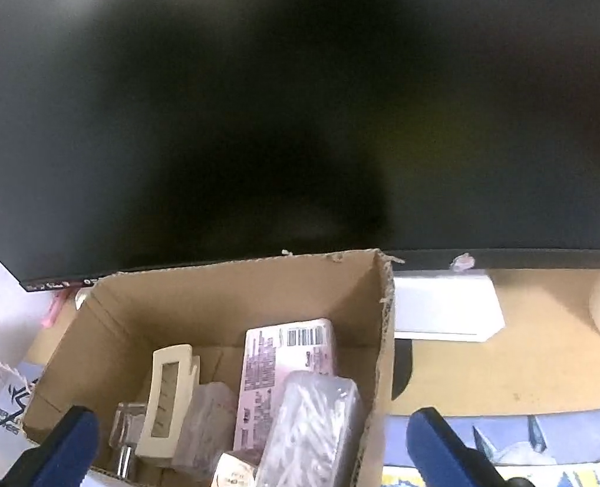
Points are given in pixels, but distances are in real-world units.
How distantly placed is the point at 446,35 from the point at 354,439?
0.573 ft

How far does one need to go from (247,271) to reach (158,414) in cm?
13.4

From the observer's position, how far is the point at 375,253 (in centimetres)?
22.6

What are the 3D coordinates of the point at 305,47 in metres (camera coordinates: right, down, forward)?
(0.005, -0.090, 0.149)

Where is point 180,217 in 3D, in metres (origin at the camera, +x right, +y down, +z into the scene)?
(-0.079, -0.019, 0.233)

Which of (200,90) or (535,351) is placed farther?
(535,351)

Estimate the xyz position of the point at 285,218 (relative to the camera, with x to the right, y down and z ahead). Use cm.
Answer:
(-0.9, -1.6, 22.4)

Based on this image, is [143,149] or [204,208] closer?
[143,149]

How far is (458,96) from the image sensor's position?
0.500 ft

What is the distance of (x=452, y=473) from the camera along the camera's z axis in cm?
7.2

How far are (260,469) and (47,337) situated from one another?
17.47 inches

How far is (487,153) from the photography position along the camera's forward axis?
17.0 cm

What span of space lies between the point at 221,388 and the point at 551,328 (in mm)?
291

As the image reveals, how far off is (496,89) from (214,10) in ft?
0.433

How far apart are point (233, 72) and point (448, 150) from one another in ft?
0.369

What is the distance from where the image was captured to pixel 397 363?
27.6cm

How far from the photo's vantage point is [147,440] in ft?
0.734

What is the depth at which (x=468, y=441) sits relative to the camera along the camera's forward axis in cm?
21.2

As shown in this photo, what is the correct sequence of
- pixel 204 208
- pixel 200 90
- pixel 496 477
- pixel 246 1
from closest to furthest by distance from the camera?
pixel 496 477 → pixel 246 1 → pixel 200 90 → pixel 204 208

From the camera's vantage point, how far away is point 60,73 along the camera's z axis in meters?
0.159

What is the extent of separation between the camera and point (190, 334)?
313mm

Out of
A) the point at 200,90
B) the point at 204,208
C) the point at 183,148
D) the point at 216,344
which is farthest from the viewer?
the point at 216,344

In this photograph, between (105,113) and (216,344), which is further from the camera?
(216,344)
